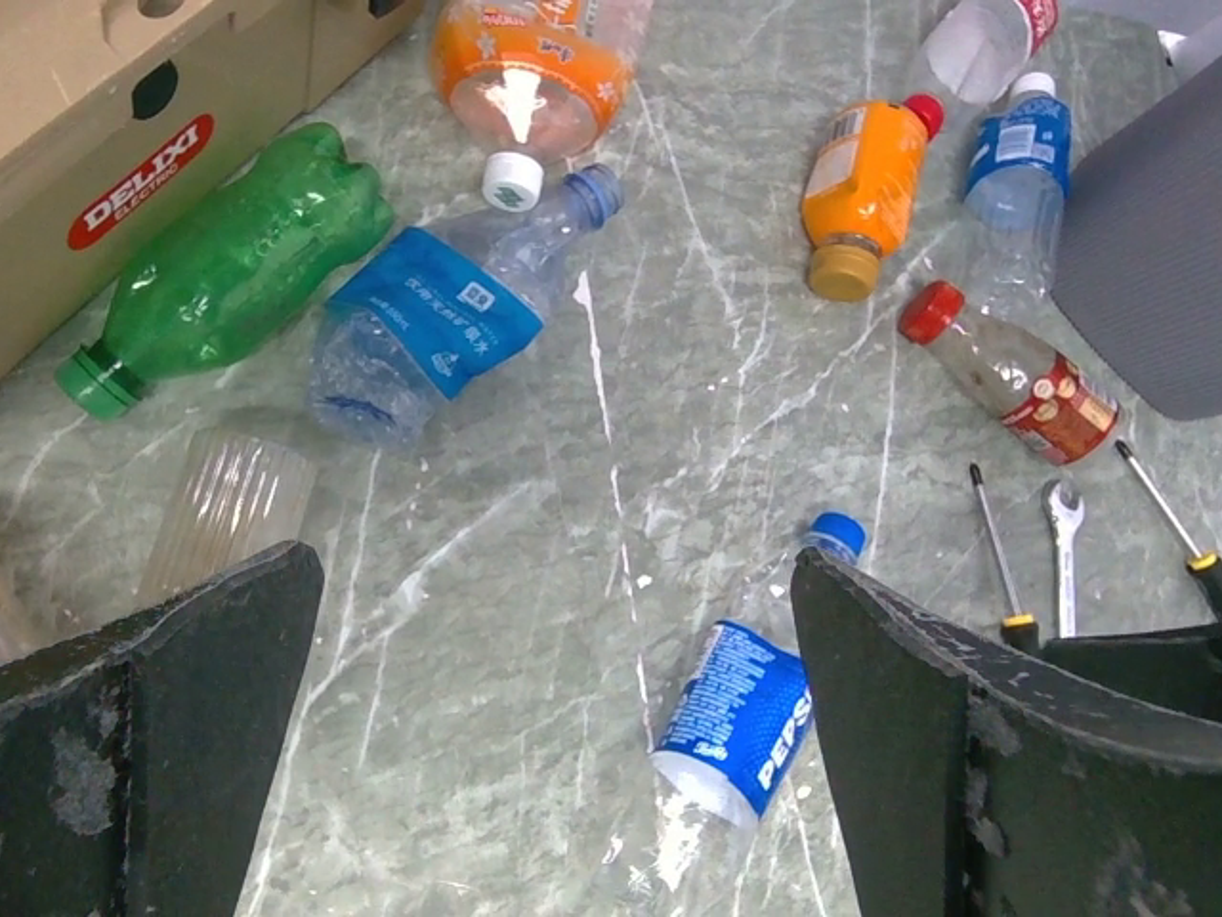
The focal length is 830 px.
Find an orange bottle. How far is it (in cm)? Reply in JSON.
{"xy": [865, 167], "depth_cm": 49.3}
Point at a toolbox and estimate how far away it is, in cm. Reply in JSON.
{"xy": [12, 132], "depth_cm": 20.6}
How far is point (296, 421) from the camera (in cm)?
39.2
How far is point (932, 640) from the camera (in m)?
0.098
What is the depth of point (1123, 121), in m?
0.691
